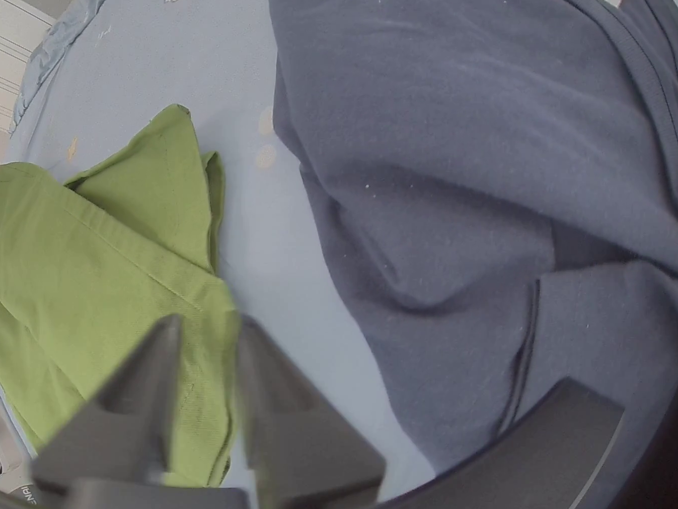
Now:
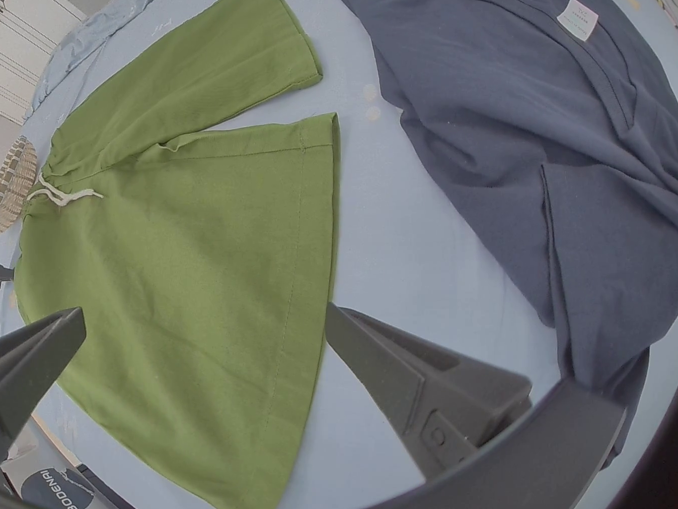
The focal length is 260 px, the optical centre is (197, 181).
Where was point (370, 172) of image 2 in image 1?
[251, 250]
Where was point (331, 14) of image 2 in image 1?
[243, 3]
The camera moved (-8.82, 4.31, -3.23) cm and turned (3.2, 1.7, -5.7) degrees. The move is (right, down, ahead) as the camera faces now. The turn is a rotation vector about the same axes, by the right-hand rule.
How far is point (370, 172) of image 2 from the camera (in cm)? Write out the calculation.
Match in image 1: (251, 250)
Lens distortion: too large to triangulate
Depth ~ 14.0 cm
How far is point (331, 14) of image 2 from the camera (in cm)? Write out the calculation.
Match in image 1: (243, 3)
Lens distortion: too large to triangulate
Depth ~ 20.8 cm
